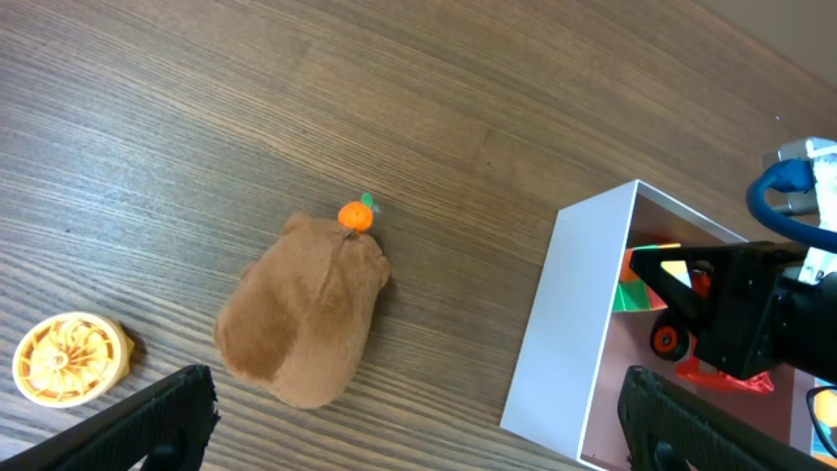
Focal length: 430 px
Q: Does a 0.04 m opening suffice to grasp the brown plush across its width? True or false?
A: false
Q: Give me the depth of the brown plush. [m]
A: about 0.218 m
